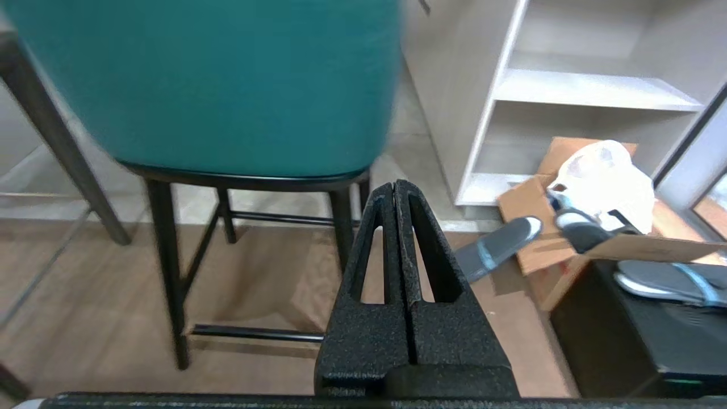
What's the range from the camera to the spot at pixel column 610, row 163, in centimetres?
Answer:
Looks like 89.9cm.
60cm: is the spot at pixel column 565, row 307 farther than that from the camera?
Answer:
Yes.
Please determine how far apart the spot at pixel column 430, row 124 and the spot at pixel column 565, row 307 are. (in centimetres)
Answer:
About 83.3cm apart.
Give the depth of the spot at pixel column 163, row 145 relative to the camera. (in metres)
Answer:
Depth: 0.394m.
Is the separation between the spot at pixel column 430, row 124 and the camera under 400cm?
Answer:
Yes.
